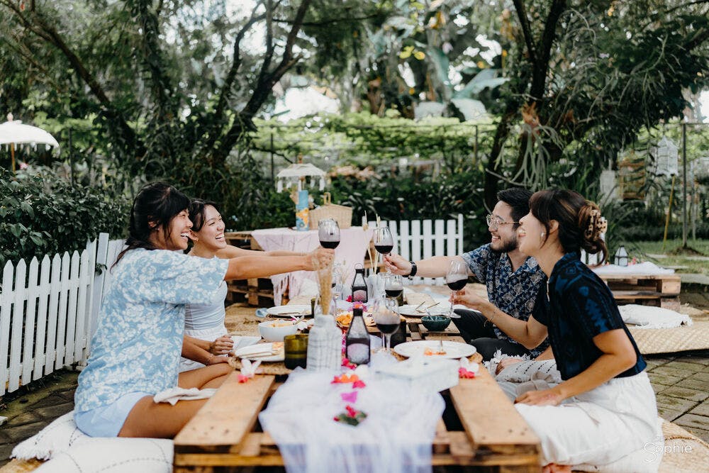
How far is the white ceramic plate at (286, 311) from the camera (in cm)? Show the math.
Edge pixels: (266, 312), (311, 309)
True span ≈ 21.6 cm
Span in the image = √((311 - 266)² + (312 - 309)²) = 45 px
Focal length ≈ 630 px
Distance = focal length × true span / span in the image = 630 × 21.6 / 45 = 302.4 cm
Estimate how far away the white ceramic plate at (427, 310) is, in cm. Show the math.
Edge pixels: (399, 312), (450, 307)
True span ≈ 24.8 cm
Span in the image = √((450 - 399)² + (312 - 307)²) = 51 px
Distance = focal length × true span / span in the image = 630 × 24.8 / 51 = 306.4 cm
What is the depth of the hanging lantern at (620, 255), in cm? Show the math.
Edge pixels: (621, 245), (621, 266)
True span ≈ 20.6 cm
Span in the image = 266 - 245 = 21 px
Distance = focal length × true span / span in the image = 630 × 20.6 / 21 = 618.0 cm
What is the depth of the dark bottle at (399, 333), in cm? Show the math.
Edge pixels: (406, 323), (391, 347)
True span ≈ 11.8 cm
Span in the image = √((406 - 391)² + (347 - 323)²) = 28 px
Distance = focal length × true span / span in the image = 630 × 11.8 / 28 = 265.5 cm
